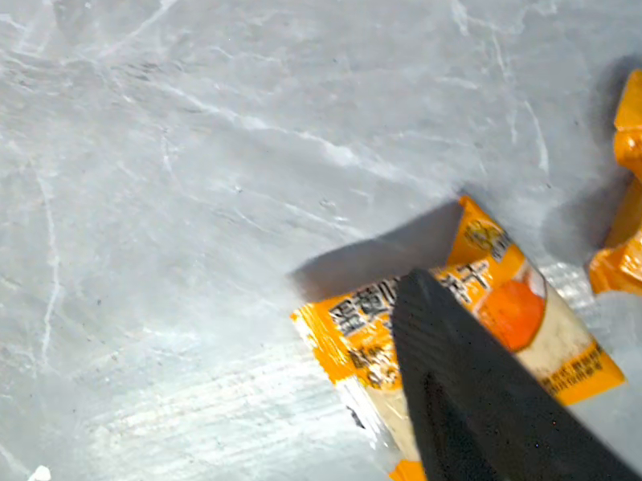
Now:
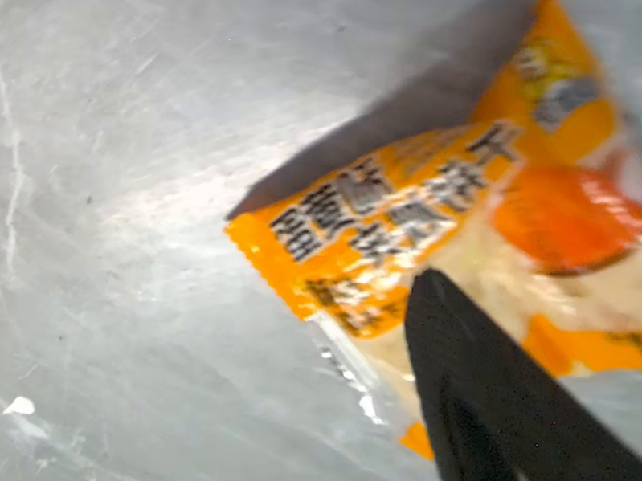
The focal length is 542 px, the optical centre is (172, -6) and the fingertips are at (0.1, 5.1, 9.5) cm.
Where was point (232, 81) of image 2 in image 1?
[183, 221]
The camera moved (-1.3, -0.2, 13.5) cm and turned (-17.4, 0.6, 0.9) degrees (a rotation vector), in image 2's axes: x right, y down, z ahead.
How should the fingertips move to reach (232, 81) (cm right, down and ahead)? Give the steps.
In image 1: (183, 221)
Lens distortion: small
With the camera's turn undone = (183, 221) rotated by (17.4, -0.6, -0.9) degrees = (179, 44)
Disparity in x = 179 - 232 = -53 px
Pixels from centre = 179 - 172 = 7 px
Depth = (focal length · move right - pixels from centre · move ahead) / disparity = (542 · (-1.3) - 7 · 13.5) / (-53) = (-704.6 - 94.5) / (-53) = -799.1 / (-53) = 15.1 cm
Right of the camera = (x - centre x) · depth / focal length = (232 - 172) · 15.1 / 542 = 1.7 cm
Down from the camera = (y - centre y) · depth / focal length = (81 - (-6)) · 15.1 / 542 = 2.4 cm
Offset = (right, down, depth) - fingertips = (1.7, 2.4, 15.1) - (0.1, 5.1, 9.5) = (1.6, -2.7, 5.6) cm
Is that point where the fingertips would close? no
